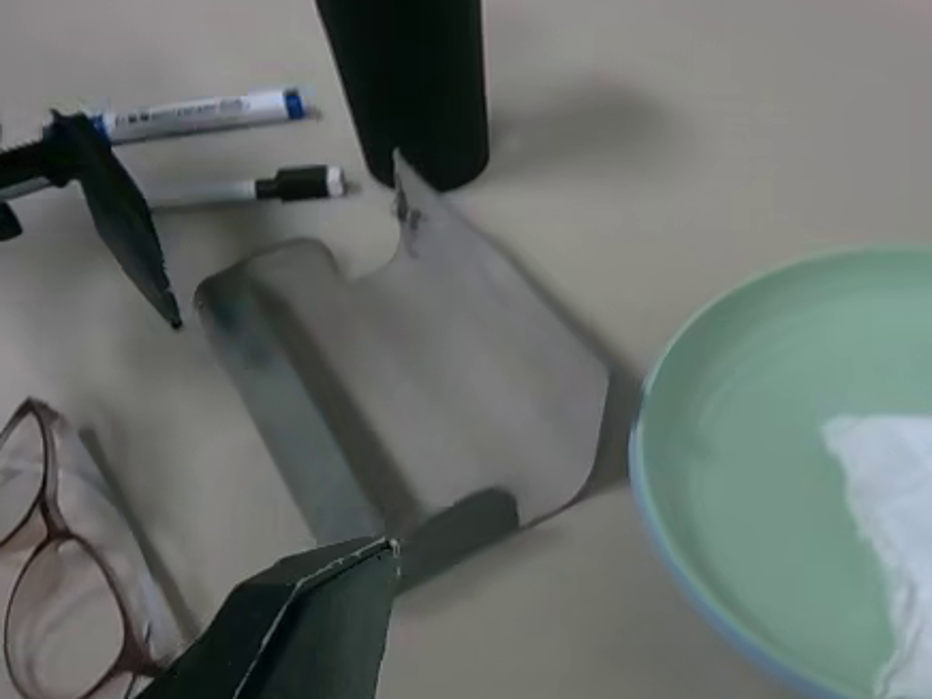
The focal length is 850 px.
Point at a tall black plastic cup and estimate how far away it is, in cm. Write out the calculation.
Location: (435, 92)
Edge pixels: (340, 76), (483, 69)
Span in the image = sqrt((483 - 340)**2 + (76 - 69)**2) = 143 px
Physical span ~ 6.1 cm
Distance = focal length * physical span / span in the image = 850 * 6.1 / 143 = 36.3 cm
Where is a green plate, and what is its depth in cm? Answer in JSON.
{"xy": [905, 332], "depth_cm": 31.1}
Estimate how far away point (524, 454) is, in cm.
30.4
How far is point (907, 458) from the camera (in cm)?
27.1
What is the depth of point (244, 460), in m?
0.299
